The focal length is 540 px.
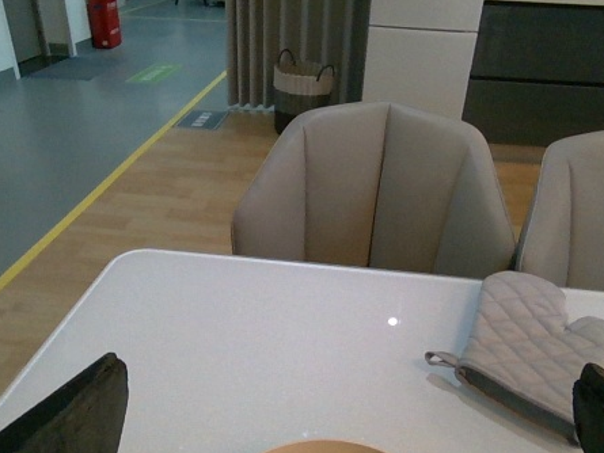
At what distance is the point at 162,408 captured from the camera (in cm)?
54.1

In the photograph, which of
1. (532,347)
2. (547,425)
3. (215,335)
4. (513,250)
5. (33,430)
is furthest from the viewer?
(513,250)

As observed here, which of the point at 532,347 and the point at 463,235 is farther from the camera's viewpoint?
the point at 463,235

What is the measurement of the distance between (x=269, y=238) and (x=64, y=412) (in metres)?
0.812

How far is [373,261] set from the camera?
0.938 metres

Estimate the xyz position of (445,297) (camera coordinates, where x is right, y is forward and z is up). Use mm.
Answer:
(196, 735, -97)

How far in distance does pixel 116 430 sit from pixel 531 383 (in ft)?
1.697

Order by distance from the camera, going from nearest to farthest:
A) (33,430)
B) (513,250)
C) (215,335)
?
(33,430)
(215,335)
(513,250)

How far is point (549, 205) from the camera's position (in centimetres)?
83.4

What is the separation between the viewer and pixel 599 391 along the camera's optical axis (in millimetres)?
91

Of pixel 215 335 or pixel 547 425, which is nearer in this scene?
pixel 547 425

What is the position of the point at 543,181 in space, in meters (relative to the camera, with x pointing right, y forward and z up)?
(0.376, 0.849, 0.070)

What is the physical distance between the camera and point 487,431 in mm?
513

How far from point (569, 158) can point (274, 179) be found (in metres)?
0.459

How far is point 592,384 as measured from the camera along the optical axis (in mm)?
93

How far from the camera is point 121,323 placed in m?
0.669

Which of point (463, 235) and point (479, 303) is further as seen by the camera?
point (463, 235)

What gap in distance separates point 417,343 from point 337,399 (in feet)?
0.445

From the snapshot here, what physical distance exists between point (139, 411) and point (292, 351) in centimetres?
18.1

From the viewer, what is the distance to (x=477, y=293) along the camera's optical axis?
0.747 metres

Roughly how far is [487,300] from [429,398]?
0.577 ft

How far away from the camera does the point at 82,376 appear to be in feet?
0.288

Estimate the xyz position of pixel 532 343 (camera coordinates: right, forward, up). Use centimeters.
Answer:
(25.3, 58.6, -12.9)
